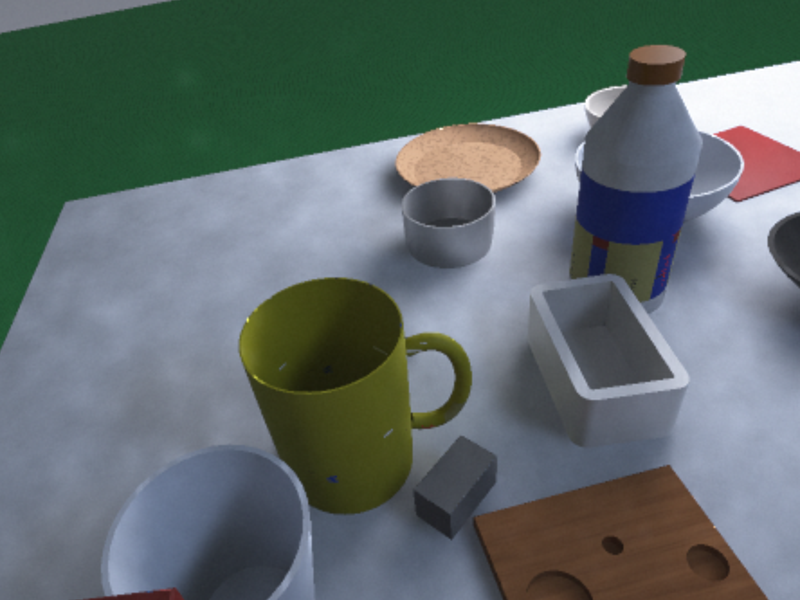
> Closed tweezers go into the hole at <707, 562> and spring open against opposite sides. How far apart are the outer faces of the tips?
2 cm
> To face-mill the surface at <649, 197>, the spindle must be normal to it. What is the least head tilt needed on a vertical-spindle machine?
90 deg
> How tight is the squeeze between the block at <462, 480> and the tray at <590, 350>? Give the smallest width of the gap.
6 cm
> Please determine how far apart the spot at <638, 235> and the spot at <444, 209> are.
20 cm
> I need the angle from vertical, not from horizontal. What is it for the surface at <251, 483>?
9 deg
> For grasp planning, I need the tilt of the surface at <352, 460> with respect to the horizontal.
88 deg
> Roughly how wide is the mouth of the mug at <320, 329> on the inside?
9 cm
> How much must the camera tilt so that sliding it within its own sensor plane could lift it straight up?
41 deg
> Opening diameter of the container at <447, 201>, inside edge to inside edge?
8 cm
